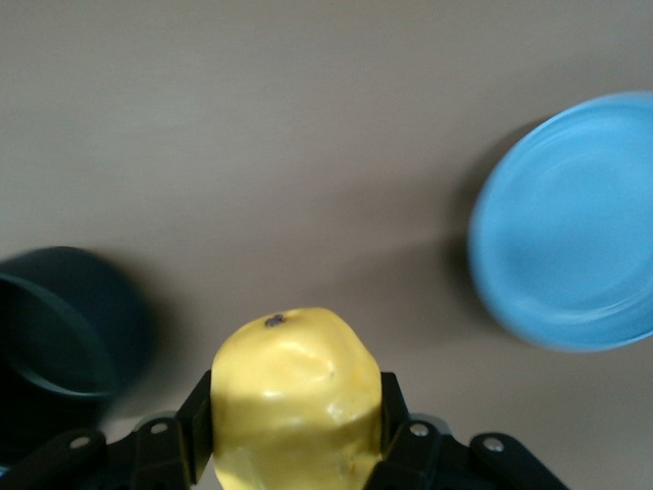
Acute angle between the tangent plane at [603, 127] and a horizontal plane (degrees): 11 deg
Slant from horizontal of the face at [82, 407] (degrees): 51 deg
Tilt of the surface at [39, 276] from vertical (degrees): 5 deg
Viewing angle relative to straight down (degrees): 15 deg
